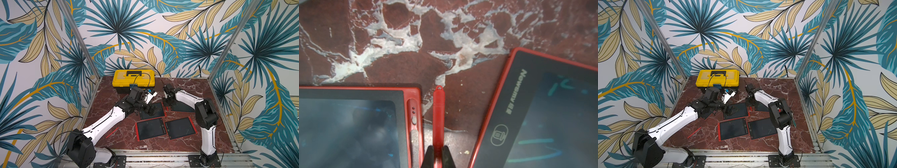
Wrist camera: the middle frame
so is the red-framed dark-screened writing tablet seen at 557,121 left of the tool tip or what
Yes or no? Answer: no
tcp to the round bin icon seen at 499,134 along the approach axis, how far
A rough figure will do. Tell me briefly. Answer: 12 mm in the pointing direction.
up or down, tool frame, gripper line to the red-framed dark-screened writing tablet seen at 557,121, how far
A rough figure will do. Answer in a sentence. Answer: It's 20 mm up.
